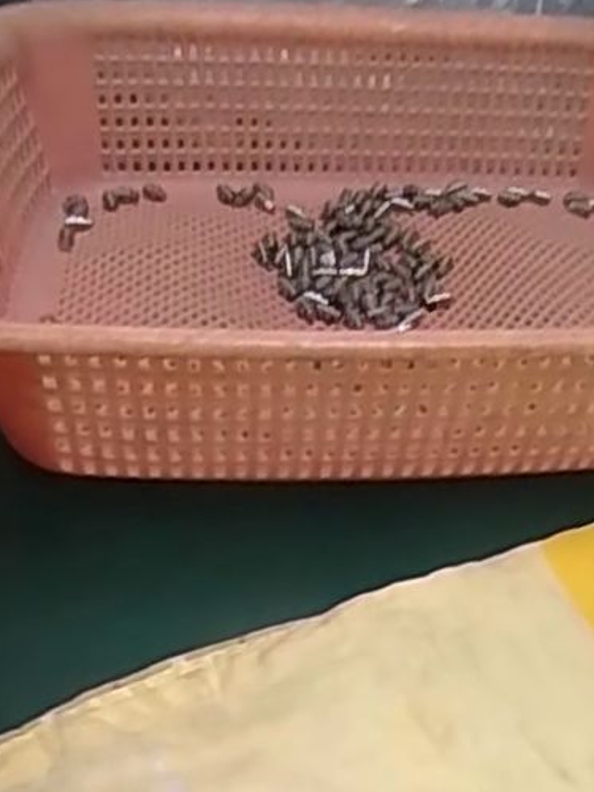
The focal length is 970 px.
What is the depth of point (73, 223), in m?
0.369
